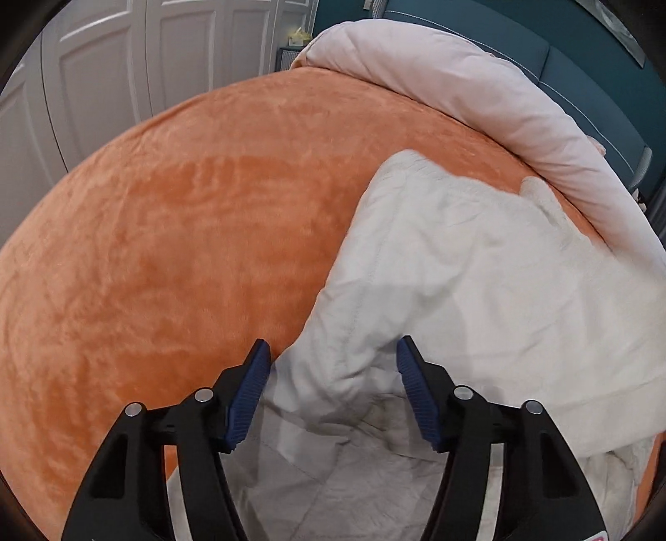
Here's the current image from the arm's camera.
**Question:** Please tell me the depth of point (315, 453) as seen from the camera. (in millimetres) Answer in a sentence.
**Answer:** In this image, the depth of point (315, 453) is roughly 91 mm.

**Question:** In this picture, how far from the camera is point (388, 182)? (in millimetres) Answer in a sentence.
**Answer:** Seen from the camera, point (388, 182) lies at a depth of 145 mm.

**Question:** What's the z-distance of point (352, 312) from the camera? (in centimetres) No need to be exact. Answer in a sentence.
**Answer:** Point (352, 312) is at a depth of 11 cm.

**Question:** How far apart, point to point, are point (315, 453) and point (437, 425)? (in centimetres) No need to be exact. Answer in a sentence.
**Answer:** Measured in 3D, the distance from point (315, 453) to point (437, 425) is 6 cm.

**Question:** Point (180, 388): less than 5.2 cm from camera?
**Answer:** no

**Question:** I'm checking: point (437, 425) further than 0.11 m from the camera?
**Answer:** no

